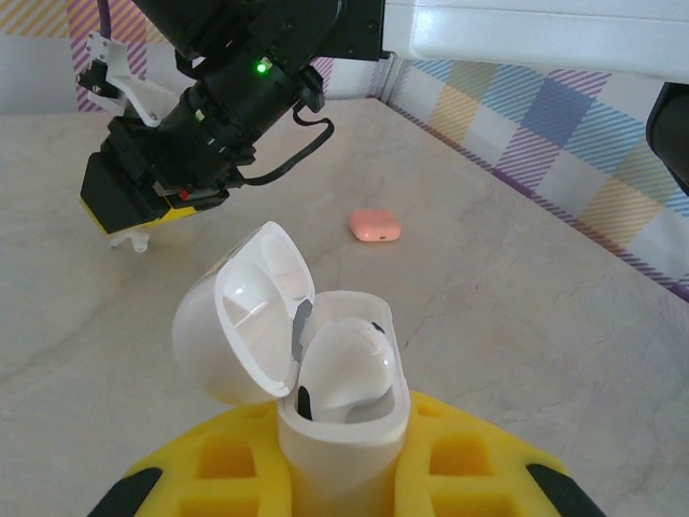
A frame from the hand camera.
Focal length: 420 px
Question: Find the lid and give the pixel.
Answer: 249,313

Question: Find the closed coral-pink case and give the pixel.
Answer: 373,225

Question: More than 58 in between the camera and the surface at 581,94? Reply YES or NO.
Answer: NO

